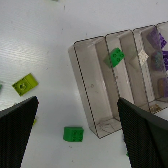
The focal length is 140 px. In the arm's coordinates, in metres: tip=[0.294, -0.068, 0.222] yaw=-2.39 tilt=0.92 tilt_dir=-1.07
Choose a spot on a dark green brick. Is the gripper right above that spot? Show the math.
Dark green brick: at (74, 133)
Where the gripper would land: (54, 89)
Error right in the image ≈ 0.050 m
Error up in the image ≈ -0.111 m
Image right, in the arm's axes = (cos(yaw), sin(yaw)) = (cos(-2.39), sin(-2.39)) = (-0.731, -0.683)
Image up, in the arm's axes = (-sin(yaw), cos(yaw)) = (0.683, -0.731)
Move = error right · image right + error up · image up = 0.050 · (-0.731, -0.683) + (-0.111) · (0.683, -0.731) = (-0.112, 0.047) m
Target = tip + move = (0.294, -0.068) + (-0.112, 0.047) = (0.182, -0.021) m
Length of the move = √((-0.112)² + 0.047²) = 0.121 m
Lined up (within 0.02 m)? 0.121 ≥ 0.02, so no
